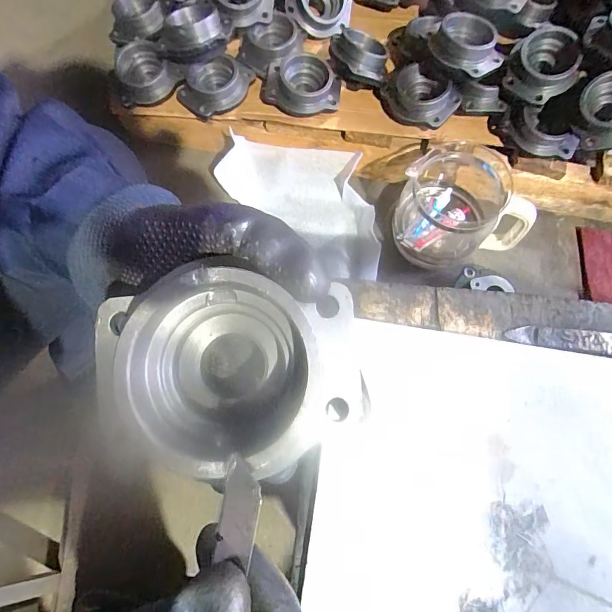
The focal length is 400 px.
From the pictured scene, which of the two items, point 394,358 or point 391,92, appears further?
point 391,92

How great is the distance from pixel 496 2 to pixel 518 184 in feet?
0.901

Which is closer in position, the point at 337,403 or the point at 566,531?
the point at 337,403

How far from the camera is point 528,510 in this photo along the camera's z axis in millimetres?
340

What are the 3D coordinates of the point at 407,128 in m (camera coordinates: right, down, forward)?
(0.166, -0.291, 0.648)

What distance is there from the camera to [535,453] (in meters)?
0.353

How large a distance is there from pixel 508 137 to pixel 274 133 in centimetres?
38.7

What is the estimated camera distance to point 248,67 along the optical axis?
0.658m

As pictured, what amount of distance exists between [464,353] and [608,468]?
0.154m

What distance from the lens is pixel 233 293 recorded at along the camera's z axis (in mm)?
183

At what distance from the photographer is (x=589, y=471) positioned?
1.139 feet

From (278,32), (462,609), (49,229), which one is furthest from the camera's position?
(278,32)

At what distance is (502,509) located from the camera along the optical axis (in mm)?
340

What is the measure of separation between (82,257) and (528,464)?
0.382 m

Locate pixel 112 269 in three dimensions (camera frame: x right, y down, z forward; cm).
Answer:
(-10.2, -1.9, 20.9)

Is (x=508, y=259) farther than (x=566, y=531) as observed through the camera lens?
Yes

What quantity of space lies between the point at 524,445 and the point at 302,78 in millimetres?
620

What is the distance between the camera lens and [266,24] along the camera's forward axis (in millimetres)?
669

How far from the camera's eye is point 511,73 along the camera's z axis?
22.98 inches

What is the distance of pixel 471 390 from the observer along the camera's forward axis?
1.200 ft

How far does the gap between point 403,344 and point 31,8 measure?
155.8 cm

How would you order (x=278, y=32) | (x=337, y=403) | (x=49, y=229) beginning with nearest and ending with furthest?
1. (x=337, y=403)
2. (x=49, y=229)
3. (x=278, y=32)

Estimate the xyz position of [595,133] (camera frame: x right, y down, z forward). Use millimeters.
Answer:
(407, -243, 556)
